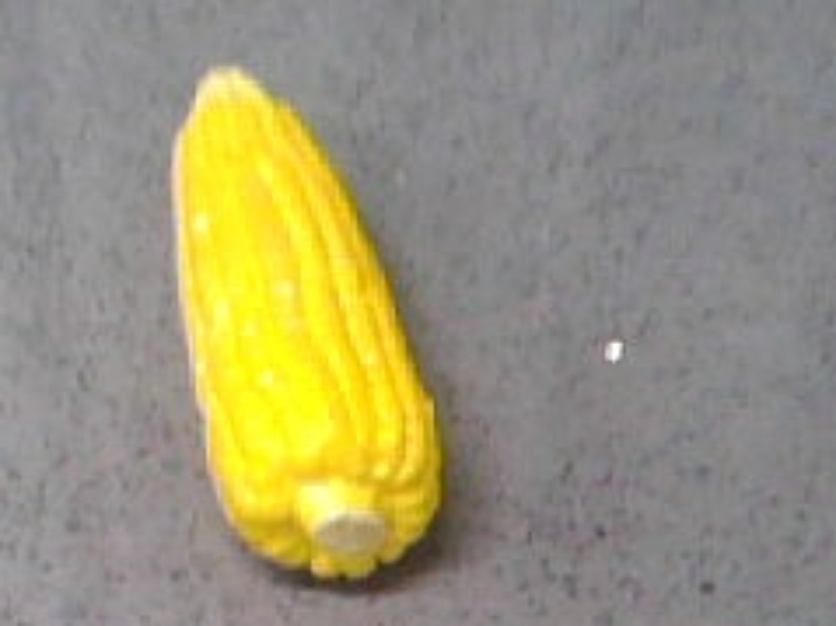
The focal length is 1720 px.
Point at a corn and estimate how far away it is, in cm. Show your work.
Pixel: (323, 438)
Edges: (190, 339), (394, 305)
Size in pixels = sqrt((394 - 190)^2 + (339 - 305)^2) = 207 px
Actual size: about 4.7 cm
Depth = focal length * actual size / size in pixels = 1720 * 4.7 / 207 = 39.1 cm
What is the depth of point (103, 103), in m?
0.52
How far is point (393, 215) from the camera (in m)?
0.48
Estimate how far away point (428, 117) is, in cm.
50.9
